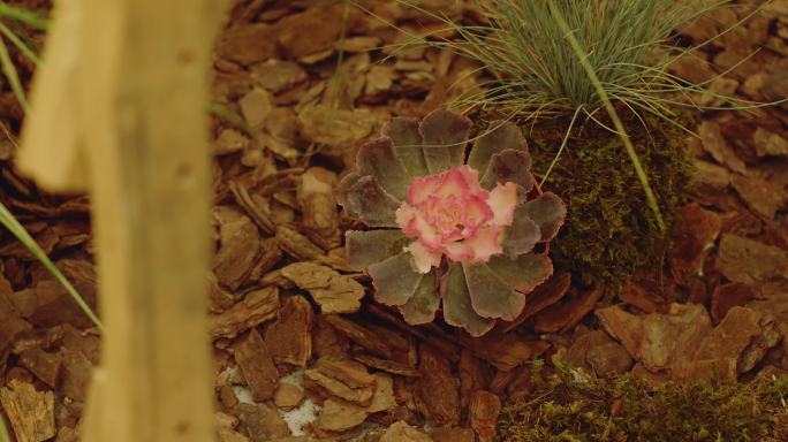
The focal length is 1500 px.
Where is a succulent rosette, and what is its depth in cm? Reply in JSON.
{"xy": [451, 220], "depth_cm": 125.7}
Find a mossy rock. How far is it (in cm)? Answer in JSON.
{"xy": [612, 195], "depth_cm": 134.1}
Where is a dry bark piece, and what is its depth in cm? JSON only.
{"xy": [740, 338], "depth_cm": 131.5}
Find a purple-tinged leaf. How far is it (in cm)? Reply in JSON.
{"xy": [462, 304], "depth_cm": 127.4}
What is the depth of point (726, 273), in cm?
139.8
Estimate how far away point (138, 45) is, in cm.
87.0
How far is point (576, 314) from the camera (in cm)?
136.1
